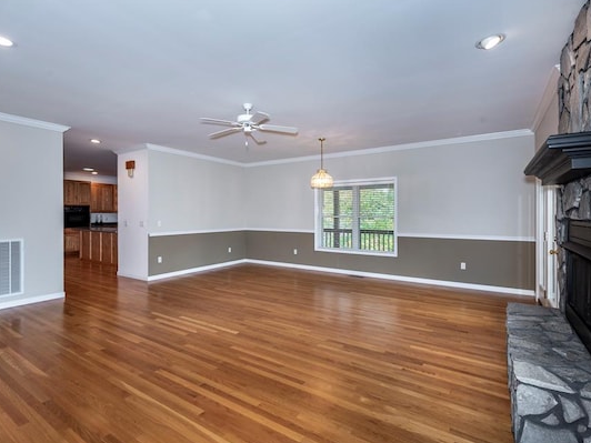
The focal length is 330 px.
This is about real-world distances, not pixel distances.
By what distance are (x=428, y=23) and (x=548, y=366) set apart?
2262mm

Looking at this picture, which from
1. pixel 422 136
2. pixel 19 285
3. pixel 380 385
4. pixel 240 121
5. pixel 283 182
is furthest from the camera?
pixel 283 182

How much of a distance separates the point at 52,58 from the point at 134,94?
897 millimetres

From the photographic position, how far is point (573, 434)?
177 centimetres

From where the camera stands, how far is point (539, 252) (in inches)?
196

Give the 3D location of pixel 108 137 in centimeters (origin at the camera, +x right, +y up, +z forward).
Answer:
(-313, 141, 536)

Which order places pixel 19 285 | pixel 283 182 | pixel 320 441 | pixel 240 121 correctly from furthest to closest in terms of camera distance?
1. pixel 283 182
2. pixel 19 285
3. pixel 240 121
4. pixel 320 441

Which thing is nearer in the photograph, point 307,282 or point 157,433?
point 157,433

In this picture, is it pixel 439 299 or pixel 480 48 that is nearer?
pixel 480 48

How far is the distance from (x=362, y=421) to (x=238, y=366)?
115 cm

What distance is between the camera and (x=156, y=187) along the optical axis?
6.21 meters

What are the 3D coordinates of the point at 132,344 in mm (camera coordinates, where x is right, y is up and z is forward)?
(-1633, -1232, 3257)

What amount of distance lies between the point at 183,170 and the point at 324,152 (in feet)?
9.72

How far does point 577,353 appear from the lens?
2.20 metres

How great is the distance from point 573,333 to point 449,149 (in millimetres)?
4056

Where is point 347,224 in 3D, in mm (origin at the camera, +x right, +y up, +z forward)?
(1084, -68, 7188)

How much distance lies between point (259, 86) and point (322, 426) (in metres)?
2.92

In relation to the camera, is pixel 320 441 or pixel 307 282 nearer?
pixel 320 441

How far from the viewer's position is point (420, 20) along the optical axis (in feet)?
7.39

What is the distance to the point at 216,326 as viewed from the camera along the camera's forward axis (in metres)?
3.83

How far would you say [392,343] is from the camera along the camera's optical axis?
3.47 metres

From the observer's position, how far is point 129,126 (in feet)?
15.4

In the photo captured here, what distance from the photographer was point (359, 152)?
6821 mm
